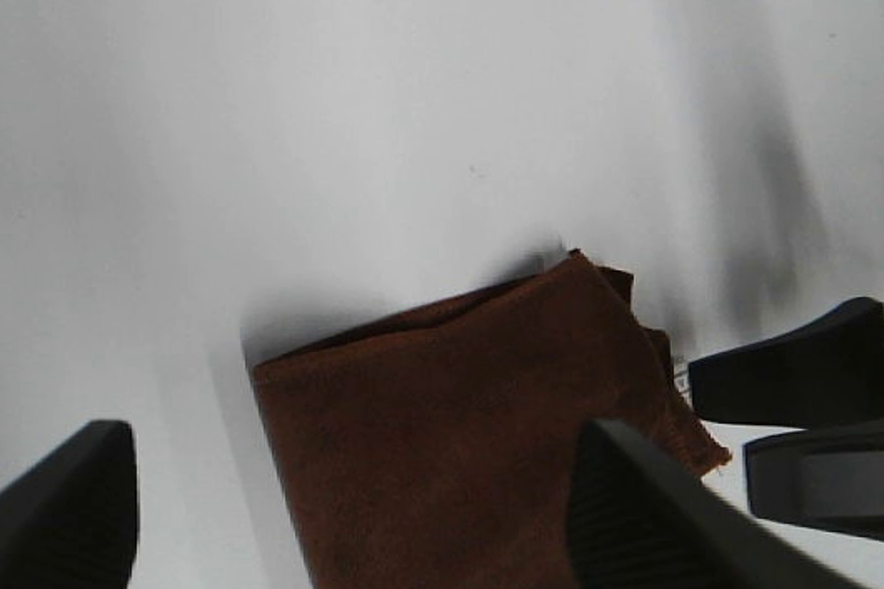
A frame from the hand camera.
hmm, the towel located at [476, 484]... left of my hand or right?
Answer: right
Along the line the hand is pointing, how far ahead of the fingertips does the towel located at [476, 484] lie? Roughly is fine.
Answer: 15 cm
